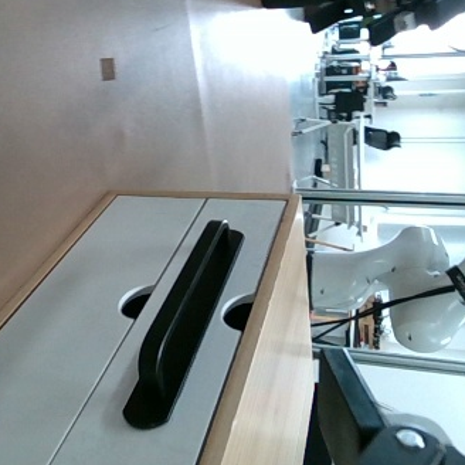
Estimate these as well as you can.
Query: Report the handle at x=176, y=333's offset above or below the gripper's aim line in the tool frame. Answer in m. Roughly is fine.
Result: You'd move 0.07 m down.
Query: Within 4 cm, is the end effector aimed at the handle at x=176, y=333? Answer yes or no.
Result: no
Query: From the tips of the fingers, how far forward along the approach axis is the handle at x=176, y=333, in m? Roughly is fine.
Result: The handle at x=176, y=333: 0.19 m.
